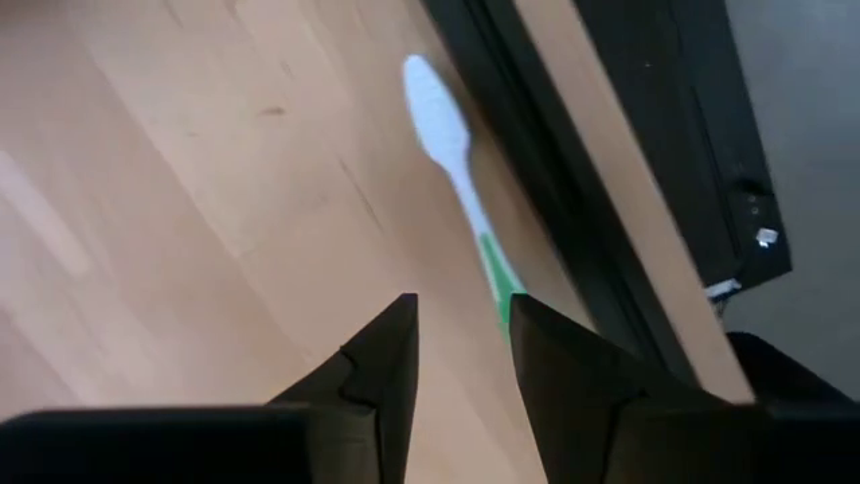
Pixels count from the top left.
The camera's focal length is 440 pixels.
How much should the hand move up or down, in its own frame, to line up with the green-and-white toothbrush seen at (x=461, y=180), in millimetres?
Shift 24 mm up.

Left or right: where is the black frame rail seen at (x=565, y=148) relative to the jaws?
Going by the photo, right.

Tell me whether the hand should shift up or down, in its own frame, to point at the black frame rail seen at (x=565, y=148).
Move the gripper up.

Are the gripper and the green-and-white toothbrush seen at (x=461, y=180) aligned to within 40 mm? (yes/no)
Yes

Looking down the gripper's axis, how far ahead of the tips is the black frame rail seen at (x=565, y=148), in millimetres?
Roughly 28 mm ahead of the tips.

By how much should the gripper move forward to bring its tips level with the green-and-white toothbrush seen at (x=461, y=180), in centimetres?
Close to 3.9 cm.

